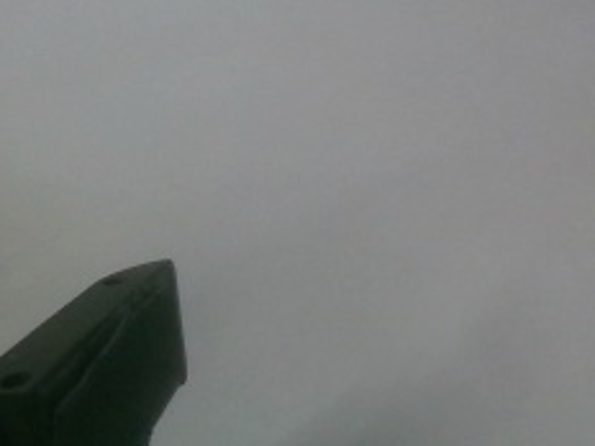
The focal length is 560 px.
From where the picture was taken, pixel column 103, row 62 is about 25.3cm away.
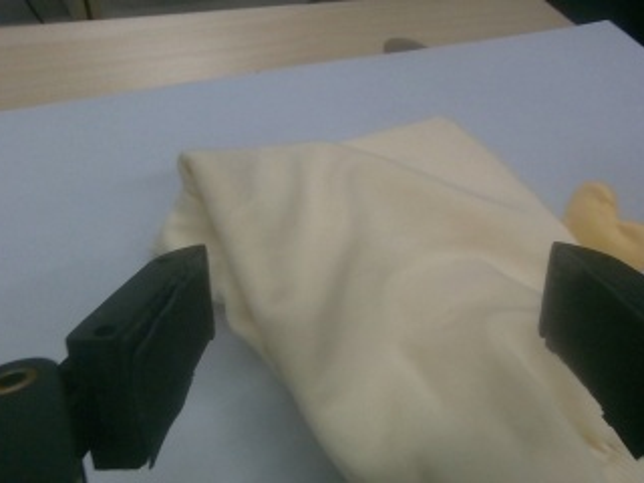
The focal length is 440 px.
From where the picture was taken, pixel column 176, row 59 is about 29.0cm away.
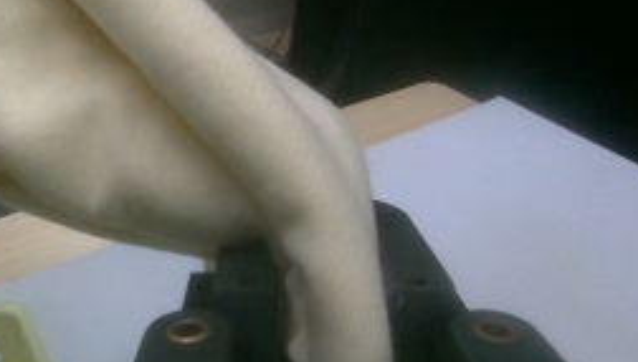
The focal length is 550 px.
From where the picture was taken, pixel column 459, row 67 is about 123.7cm away.
